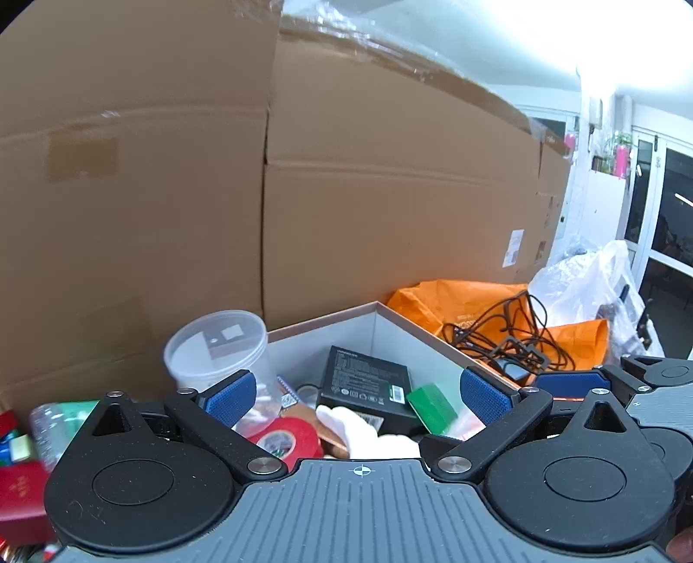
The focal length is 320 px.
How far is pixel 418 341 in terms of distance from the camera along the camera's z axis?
38.2cm

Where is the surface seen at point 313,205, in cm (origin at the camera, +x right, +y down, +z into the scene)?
(-4.9, -9.5, 33.8)

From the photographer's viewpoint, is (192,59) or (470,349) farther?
(470,349)

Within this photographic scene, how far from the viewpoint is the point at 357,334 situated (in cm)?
42.6

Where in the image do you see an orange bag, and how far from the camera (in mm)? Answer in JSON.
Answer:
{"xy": [454, 303], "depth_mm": 536}

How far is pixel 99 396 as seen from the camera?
241 mm

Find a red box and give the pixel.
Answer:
[21, 497]

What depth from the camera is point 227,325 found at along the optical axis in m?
0.298

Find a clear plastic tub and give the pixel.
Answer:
(216,346)

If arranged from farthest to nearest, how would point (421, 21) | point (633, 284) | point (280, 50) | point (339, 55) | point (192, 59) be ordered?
point (421, 21) → point (633, 284) → point (339, 55) → point (280, 50) → point (192, 59)

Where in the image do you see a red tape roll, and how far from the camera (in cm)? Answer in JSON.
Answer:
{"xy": [287, 437], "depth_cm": 25.1}

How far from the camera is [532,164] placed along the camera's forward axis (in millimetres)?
641

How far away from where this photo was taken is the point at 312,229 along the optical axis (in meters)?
0.350

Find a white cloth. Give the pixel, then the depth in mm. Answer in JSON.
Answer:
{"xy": [359, 428], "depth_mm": 249}

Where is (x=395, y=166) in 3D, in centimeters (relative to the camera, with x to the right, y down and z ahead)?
(4.6, -16.2, 38.9)

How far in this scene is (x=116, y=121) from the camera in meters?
0.175

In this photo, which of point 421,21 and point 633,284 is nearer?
point 633,284

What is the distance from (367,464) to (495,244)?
660 millimetres

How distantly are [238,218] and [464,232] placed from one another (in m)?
0.393

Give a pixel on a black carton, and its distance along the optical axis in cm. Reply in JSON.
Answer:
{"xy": [363, 385], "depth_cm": 34.1}

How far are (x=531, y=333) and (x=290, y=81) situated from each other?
59.0 cm

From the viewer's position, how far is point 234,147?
10.20 inches

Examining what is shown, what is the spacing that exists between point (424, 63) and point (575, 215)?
124.6cm
